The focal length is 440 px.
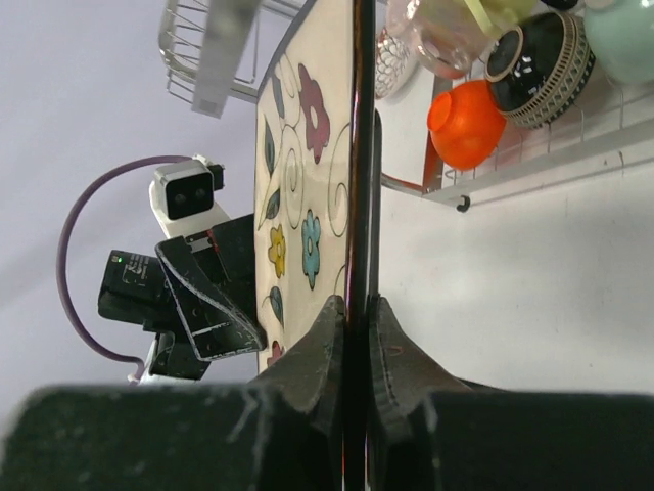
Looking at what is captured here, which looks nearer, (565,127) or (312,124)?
(312,124)

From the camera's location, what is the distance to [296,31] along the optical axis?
7.40 inches

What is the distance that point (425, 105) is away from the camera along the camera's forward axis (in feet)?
2.504

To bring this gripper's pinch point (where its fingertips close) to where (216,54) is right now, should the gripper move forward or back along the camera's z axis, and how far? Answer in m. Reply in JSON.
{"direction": "forward", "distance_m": 0.209}

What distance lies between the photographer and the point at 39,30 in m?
0.845

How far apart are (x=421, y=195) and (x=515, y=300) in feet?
0.595

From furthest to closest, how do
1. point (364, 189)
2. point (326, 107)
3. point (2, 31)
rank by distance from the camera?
point (2, 31), point (326, 107), point (364, 189)

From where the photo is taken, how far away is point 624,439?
0.097 ft

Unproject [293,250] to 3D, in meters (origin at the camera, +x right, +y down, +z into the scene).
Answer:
(-0.014, 0.002, 0.200)

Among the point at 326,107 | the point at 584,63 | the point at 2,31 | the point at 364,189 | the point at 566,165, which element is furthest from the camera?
the point at 2,31

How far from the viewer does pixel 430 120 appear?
0.527m

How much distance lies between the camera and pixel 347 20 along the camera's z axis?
0.129m

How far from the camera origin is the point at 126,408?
3.4 cm

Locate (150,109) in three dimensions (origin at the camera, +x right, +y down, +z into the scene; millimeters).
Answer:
(-343, -265, 892)

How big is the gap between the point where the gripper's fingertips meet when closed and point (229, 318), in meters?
0.206

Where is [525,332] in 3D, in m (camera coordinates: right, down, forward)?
(0.212, 0.093, 0.452)

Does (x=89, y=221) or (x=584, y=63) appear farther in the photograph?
(x=89, y=221)

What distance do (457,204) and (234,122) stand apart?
1.791 feet

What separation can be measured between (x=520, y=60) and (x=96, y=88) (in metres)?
0.783

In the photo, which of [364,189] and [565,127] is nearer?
[364,189]

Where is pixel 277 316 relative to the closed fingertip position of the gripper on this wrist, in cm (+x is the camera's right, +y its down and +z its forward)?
(-3.6, 1.9, 8.8)

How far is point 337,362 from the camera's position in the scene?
0.288 feet

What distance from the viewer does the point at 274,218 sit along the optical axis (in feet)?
0.779

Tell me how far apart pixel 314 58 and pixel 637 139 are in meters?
0.323

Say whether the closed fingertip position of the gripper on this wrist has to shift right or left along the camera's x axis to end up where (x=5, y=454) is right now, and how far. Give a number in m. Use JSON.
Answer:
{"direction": "left", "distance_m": 0.034}

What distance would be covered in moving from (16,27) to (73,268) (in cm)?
44.4

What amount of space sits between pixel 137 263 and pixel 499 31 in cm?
43.7
